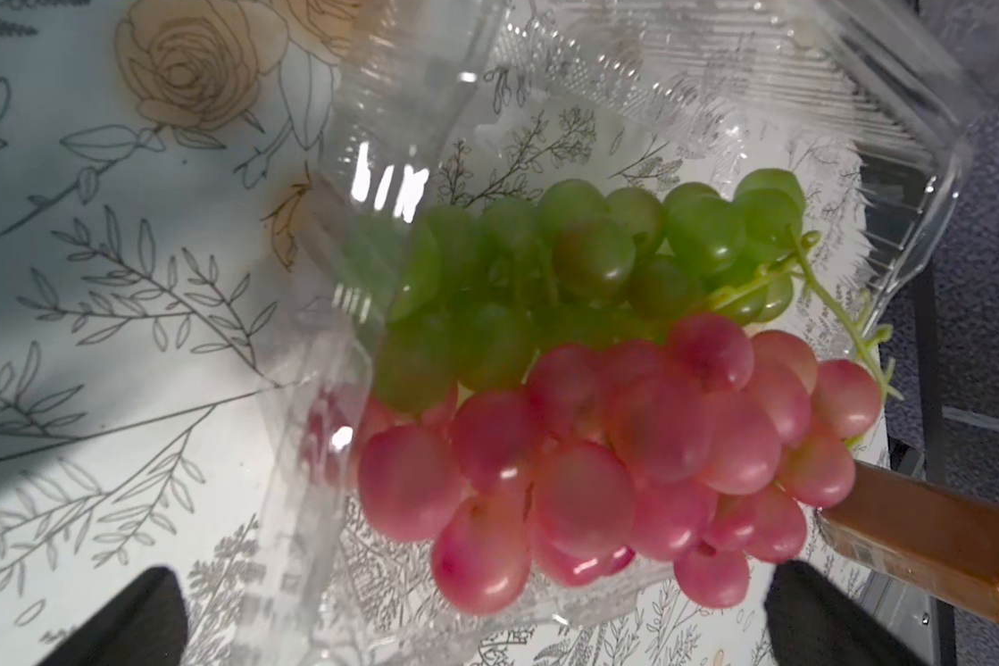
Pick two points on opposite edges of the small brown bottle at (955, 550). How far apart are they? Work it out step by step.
Actual span ≈ 5.1 cm
Edges: (936, 597), (977, 500)
Apparent span = √((977 − 936)² + (597 − 500)²) = 105 px
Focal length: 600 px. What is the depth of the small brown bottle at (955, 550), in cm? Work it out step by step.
Distance = focal length × actual span / apparent span = 600 × 5.1 / 105 = 29.1 cm
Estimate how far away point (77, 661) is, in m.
0.071
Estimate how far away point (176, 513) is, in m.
0.125
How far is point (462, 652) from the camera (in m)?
0.179
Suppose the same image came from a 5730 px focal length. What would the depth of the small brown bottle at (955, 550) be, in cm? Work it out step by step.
Distance = focal length × actual span / apparent span = 5730 × 5.1 / 105 = 278.3 cm
